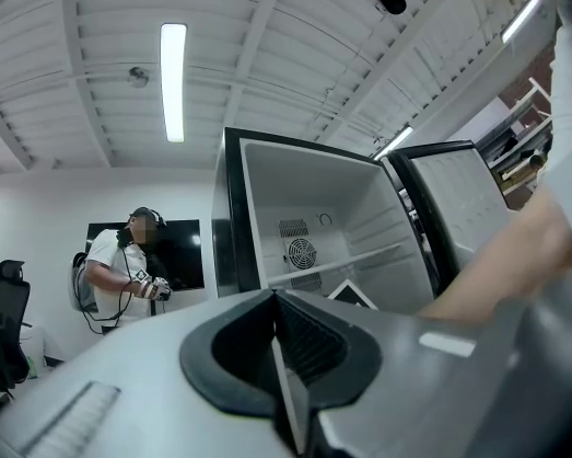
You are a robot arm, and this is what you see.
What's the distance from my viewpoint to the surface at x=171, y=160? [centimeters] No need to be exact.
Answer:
208
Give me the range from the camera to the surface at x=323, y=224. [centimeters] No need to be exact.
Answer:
51
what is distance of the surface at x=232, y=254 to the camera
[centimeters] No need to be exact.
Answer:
17
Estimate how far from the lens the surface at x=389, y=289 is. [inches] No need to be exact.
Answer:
16
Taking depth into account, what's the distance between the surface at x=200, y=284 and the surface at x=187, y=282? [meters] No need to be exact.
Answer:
0.14
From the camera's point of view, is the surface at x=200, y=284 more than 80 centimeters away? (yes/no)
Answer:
yes
